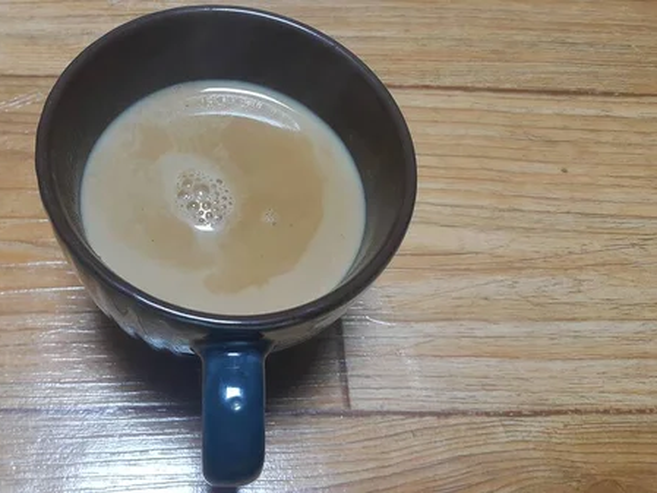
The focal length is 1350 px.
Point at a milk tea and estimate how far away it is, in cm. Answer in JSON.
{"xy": [224, 198], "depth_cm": 38.3}
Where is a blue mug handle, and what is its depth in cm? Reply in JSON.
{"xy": [233, 410], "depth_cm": 31.8}
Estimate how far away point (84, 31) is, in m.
0.445
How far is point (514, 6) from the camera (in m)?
0.471
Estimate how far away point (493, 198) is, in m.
0.419
